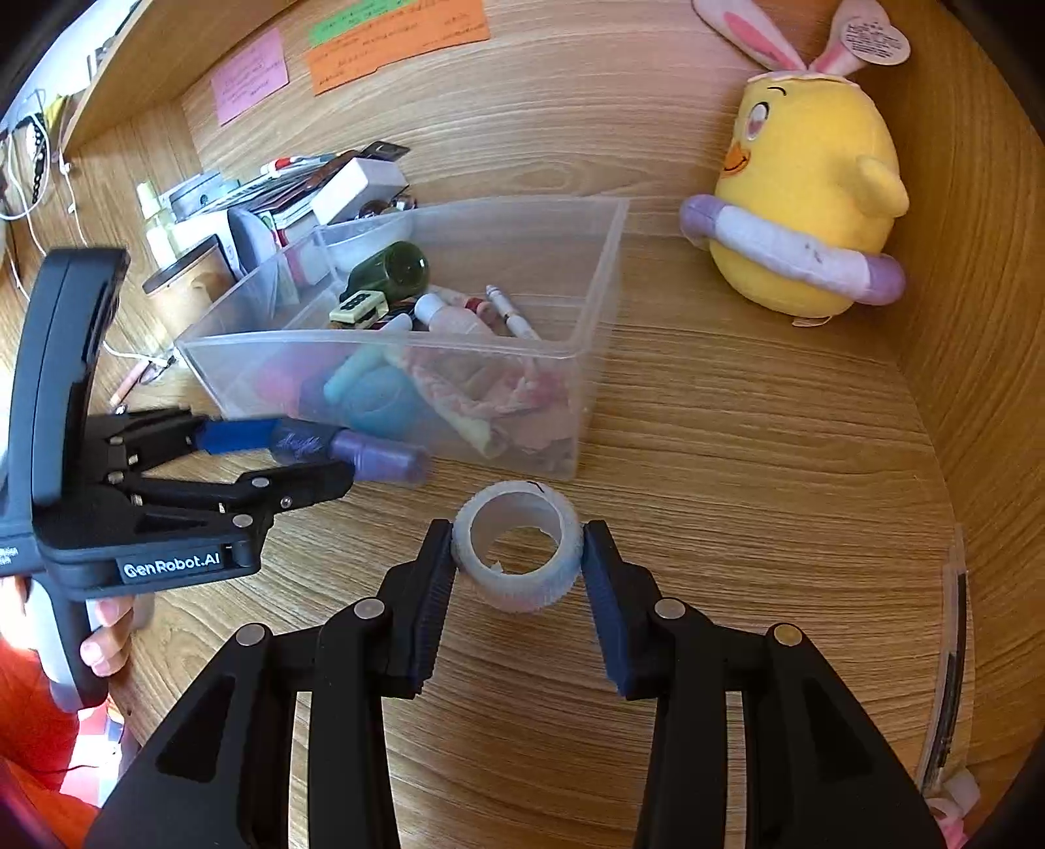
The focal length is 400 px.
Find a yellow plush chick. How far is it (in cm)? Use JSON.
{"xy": [810, 160], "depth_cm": 13.0}
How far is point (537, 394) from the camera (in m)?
0.134
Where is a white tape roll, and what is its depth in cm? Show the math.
Location: (506, 505)
Opposite edges: (472, 578), (572, 508)
Size in pixels = sqrt((572 - 472)^2 + (578 - 508)^2) = 122 px
Actual size: about 3.5 cm
Distance = focal length * actual size / size in pixels = 400 * 3.5 / 122 = 11.5 cm
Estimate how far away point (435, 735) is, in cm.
10.7
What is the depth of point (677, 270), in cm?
28.6
